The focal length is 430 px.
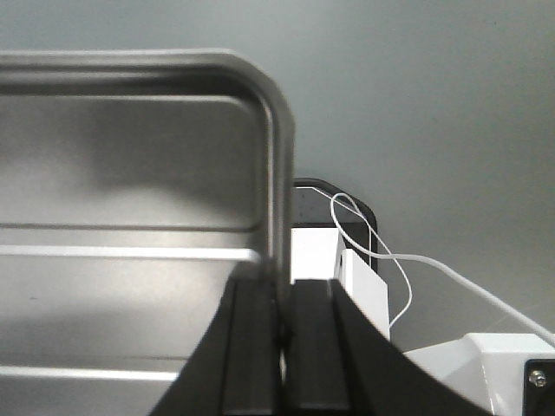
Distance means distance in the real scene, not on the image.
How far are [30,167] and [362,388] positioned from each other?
4.72 inches

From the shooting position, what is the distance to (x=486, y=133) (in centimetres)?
100.2

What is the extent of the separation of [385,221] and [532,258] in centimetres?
36.5

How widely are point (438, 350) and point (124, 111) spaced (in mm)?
342

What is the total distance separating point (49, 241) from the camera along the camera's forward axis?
0.488ft

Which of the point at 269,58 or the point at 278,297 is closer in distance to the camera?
the point at 278,297

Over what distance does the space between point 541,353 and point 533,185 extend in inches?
32.60

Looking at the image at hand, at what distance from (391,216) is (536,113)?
1.321 ft

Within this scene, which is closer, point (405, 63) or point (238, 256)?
point (238, 256)

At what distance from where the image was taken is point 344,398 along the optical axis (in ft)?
0.265

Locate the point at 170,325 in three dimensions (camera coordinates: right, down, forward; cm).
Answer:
(-3.8, 4.8, 15.5)

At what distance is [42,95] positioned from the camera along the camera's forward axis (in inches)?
5.16

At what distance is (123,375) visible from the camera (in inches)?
6.42

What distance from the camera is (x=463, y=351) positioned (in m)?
0.347

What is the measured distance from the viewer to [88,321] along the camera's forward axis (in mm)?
156

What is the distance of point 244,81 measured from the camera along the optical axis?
117mm

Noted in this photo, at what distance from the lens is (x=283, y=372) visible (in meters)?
0.096

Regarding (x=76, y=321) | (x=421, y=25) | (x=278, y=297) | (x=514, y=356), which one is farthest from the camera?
(x=421, y=25)

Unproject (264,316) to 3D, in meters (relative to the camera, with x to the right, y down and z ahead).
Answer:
(-0.003, 0.029, 0.101)

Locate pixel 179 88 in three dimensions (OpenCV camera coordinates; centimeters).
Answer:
(-2.8, -3.0, 12.3)

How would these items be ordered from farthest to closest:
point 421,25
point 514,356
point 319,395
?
point 421,25, point 514,356, point 319,395

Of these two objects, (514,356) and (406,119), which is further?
(406,119)

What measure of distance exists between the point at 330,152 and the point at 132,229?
0.909 m
